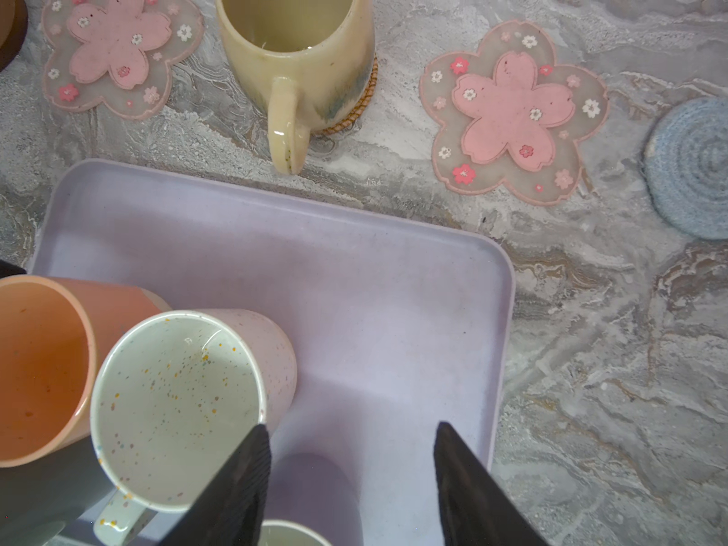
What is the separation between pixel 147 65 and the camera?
26.6cm

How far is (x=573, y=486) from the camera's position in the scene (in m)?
0.238

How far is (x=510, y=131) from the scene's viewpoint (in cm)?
26.2

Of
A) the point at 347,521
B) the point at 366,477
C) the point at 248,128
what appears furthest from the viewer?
the point at 248,128

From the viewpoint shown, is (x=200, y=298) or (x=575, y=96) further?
(x=575, y=96)

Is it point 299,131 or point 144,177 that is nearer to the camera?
point 299,131

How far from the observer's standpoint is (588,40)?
0.897 feet

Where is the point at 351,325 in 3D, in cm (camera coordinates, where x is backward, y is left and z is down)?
(-24.4, 1.1, 3.9)

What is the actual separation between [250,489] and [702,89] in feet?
1.360

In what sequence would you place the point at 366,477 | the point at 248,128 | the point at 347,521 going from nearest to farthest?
the point at 347,521, the point at 366,477, the point at 248,128

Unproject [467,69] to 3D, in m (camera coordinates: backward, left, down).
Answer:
(-0.268, -0.088, -0.165)

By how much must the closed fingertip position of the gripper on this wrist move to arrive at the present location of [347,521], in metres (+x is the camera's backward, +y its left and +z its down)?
(-0.086, 0.005, 0.087)

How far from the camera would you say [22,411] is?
172mm

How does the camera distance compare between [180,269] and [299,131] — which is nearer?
[299,131]

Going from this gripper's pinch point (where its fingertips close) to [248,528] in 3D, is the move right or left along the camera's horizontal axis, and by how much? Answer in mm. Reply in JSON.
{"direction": "left", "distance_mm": 26}

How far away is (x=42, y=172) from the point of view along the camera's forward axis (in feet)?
0.843

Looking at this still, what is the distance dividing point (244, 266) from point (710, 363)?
367mm

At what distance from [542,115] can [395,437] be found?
0.892 feet

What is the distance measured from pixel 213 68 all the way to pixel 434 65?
0.651ft

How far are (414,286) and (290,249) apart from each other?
10.5cm

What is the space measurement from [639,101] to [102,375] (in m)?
0.423

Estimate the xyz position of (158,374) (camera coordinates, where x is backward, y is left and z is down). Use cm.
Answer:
(-18.7, 13.0, 6.0)

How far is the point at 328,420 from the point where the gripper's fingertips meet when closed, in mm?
154

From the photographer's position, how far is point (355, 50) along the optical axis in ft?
0.606

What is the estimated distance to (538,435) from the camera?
241 millimetres

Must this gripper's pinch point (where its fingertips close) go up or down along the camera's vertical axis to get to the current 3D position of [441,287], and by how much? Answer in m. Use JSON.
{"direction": "up", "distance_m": 0.038}

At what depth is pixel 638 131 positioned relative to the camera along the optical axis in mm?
266
